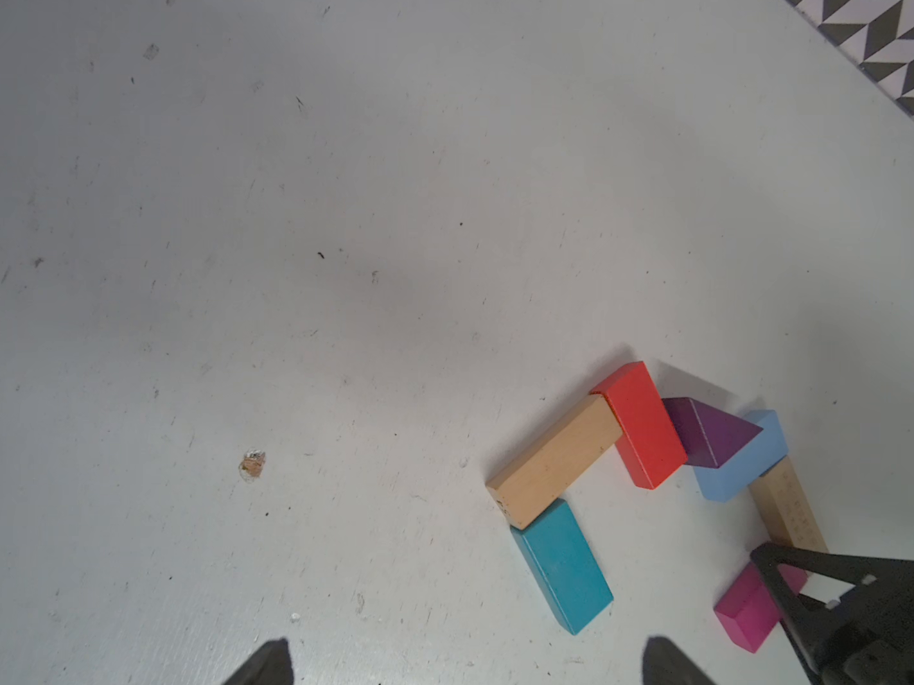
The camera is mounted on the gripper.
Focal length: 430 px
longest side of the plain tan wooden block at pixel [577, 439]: 78 millimeters
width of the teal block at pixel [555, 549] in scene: 32 millimeters
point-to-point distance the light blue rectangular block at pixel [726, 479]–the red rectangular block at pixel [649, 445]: 61 millimeters
